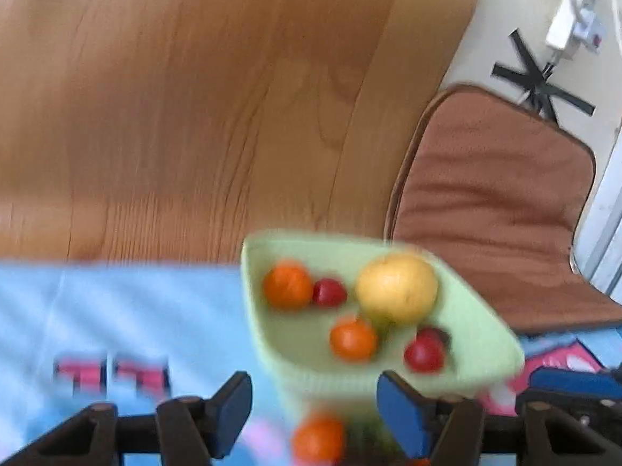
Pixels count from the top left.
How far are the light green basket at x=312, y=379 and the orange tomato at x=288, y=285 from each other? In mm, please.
About 124 mm.

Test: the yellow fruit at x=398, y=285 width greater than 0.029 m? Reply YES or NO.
YES.

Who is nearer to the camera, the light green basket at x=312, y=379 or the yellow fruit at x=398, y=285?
The light green basket.

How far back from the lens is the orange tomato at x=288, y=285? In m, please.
About 0.296 m.

